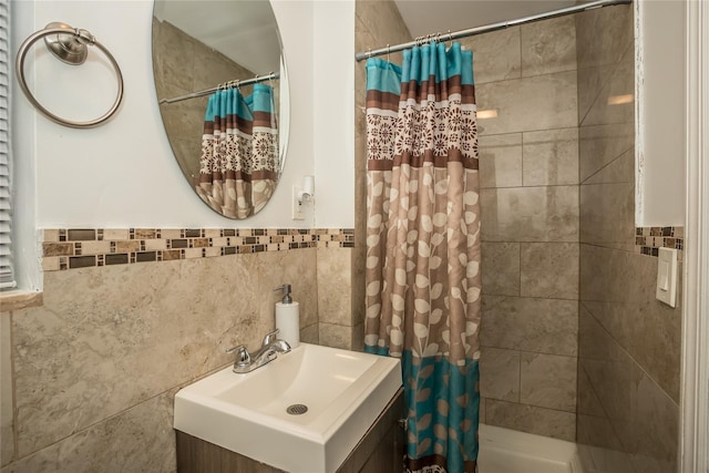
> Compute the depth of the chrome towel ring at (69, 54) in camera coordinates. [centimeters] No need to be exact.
around 63 cm
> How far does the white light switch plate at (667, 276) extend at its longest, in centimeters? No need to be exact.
around 10 cm
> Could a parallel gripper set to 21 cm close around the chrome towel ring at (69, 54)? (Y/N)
Y
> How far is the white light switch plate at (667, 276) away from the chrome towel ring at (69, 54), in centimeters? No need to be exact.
around 113 cm
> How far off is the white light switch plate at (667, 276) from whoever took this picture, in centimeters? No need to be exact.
around 70 cm
